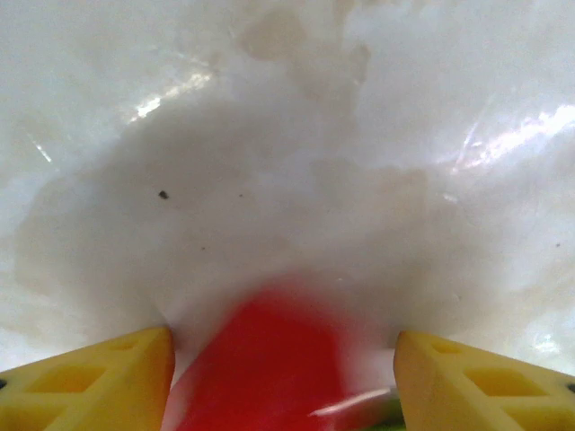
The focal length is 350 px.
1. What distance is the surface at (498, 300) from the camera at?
3.5 in.
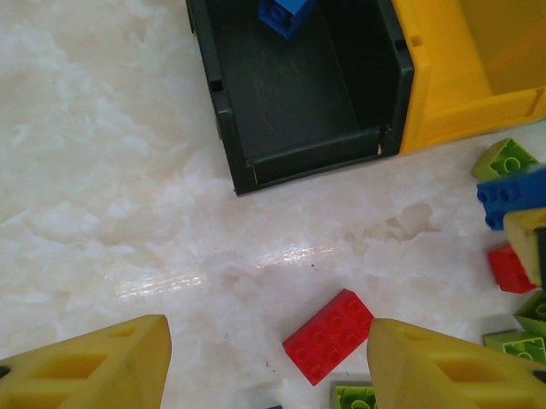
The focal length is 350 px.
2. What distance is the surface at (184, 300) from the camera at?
9.9 in.
